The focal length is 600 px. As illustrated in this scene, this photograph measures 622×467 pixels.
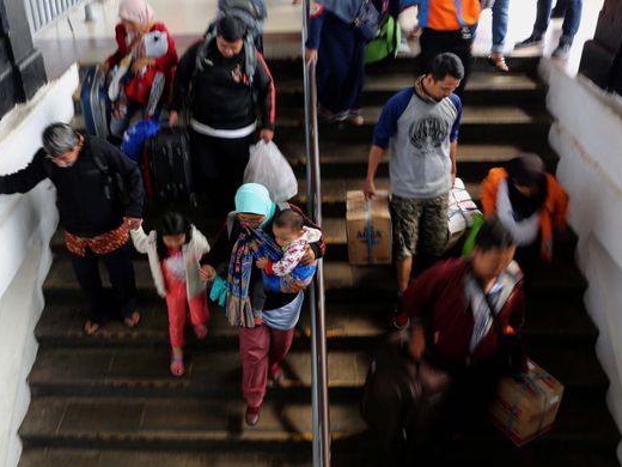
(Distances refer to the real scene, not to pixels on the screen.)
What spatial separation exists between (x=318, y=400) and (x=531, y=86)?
348 centimetres

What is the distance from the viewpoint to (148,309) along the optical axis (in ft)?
14.2

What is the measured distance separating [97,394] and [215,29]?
8.45 feet

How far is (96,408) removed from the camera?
4.05 metres

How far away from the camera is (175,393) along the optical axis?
4060 mm

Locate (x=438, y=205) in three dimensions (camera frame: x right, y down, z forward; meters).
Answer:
(0.78, -0.17, 3.82)

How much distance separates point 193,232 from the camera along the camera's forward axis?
345 centimetres

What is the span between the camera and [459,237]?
409 cm

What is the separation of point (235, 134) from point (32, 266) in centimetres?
175

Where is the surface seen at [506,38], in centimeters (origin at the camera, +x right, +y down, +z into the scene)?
(174, -175, 561)

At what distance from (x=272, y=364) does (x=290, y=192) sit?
1142mm

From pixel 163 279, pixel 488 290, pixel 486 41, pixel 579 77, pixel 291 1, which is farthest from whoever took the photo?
pixel 291 1

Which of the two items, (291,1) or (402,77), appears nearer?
(402,77)

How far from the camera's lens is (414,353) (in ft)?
10.3

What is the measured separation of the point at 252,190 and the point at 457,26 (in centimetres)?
214

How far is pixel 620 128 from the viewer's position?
3990 millimetres

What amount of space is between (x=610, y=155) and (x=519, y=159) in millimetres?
1042

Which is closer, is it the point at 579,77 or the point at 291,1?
the point at 579,77

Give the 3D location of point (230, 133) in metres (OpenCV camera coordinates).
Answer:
(-0.52, -0.64, 3.85)

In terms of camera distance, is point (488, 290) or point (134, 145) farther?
point (134, 145)

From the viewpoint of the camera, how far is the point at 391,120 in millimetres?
3566

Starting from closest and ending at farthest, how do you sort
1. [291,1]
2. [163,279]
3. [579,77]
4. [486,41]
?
[163,279]
[579,77]
[486,41]
[291,1]

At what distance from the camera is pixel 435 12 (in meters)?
4.24
